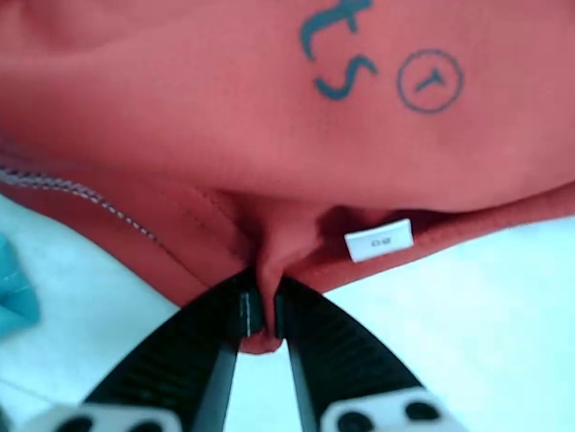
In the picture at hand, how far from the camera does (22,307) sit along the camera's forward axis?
0.399 feet

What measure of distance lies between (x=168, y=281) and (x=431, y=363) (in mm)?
88

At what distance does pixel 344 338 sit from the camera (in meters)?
0.099

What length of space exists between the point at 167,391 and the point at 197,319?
0.076 feet

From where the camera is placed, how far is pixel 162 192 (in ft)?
0.387

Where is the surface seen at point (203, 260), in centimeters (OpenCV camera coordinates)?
(-2.5, 1.3, 12.3)

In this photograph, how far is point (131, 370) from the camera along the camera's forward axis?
0.089 meters

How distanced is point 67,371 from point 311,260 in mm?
83

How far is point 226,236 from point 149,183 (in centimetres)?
2.6

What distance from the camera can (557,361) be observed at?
5.48 inches

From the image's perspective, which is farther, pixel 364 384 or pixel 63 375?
pixel 63 375

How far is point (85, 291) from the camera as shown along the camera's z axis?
0.124 meters

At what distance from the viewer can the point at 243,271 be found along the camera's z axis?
0.414 ft

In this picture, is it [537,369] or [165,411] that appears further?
[537,369]

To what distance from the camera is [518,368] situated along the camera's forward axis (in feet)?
0.459

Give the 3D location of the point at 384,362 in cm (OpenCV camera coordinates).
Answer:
(2.1, 3.2, 9.2)

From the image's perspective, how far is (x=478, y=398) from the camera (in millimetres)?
144

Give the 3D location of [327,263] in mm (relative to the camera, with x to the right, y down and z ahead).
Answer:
(12, 14, 129)

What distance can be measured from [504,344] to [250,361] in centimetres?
8.1

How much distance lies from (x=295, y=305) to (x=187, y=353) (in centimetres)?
3.2
